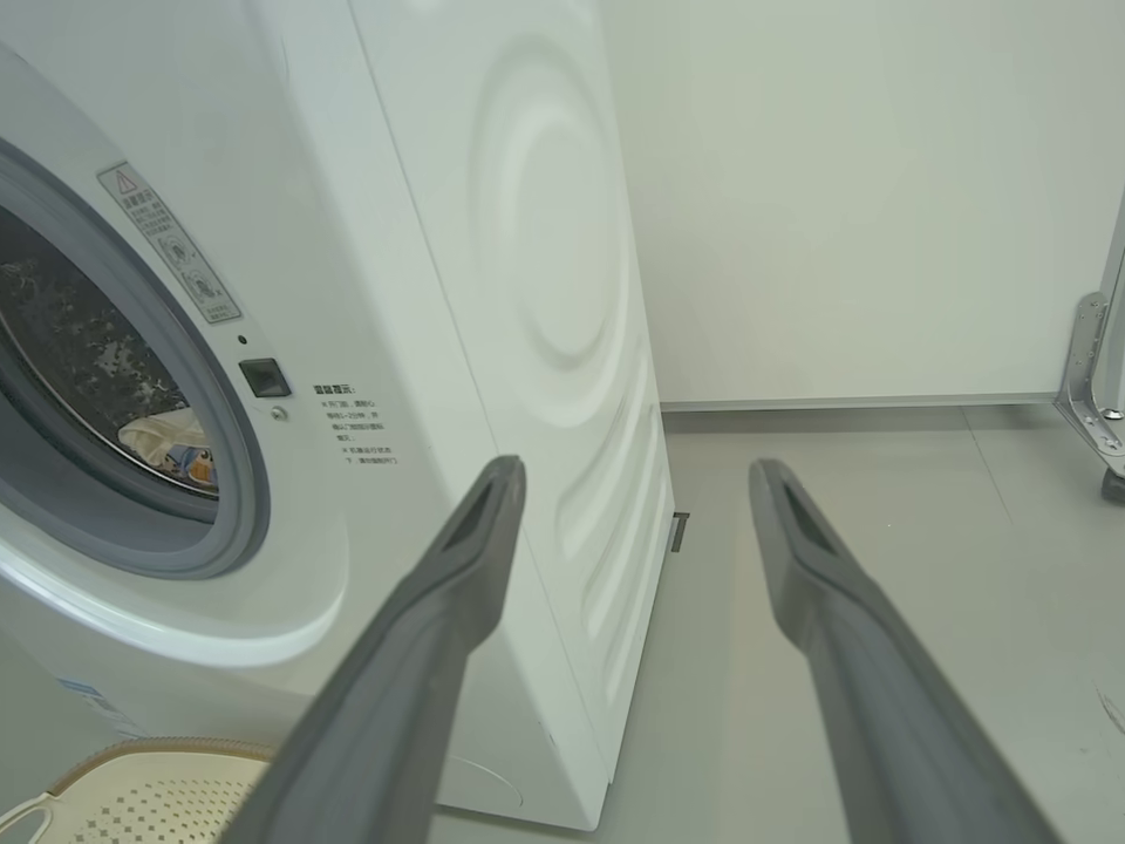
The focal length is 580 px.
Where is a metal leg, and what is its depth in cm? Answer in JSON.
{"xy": [1076, 402], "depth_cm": 77.7}
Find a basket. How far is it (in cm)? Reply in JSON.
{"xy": [154, 793], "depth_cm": 48.1}
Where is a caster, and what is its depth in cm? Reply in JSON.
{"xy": [1117, 490], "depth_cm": 68.7}
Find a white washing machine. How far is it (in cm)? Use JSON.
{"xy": [253, 285], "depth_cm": 23.7}
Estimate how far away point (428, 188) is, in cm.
26.6
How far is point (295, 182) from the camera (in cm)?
21.1
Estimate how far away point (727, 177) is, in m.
0.733
